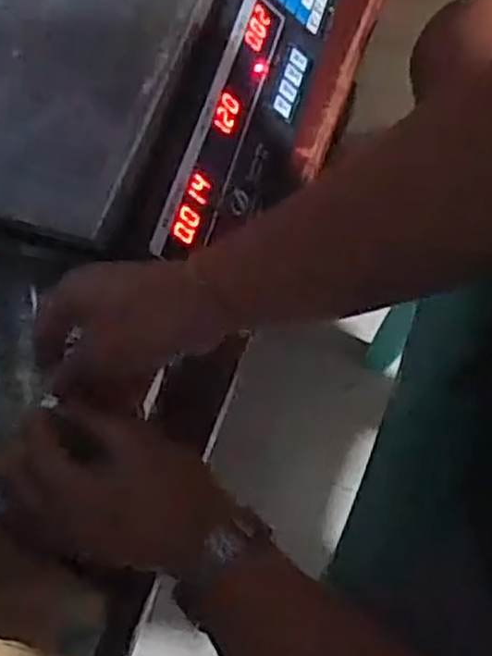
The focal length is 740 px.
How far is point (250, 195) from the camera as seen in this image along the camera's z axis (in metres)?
0.530

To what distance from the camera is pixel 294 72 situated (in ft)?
1.892

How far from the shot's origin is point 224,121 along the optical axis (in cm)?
52.9

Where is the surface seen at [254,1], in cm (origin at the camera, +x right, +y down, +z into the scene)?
(0.7, -25.4, 55.0)

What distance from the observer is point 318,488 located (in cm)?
95.3

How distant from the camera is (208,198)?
20.21 inches

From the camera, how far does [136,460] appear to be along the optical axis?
0.406 metres

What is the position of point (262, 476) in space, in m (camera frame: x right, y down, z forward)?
(0.020, 0.183, 0.961)

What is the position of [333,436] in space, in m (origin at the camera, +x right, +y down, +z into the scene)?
(0.110, 0.134, 0.962)

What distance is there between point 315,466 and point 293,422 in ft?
0.200

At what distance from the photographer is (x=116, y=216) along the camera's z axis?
18.33 inches

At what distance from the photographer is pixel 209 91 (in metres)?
0.522

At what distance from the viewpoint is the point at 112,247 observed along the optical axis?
464 mm

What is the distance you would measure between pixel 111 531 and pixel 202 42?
1.100 feet
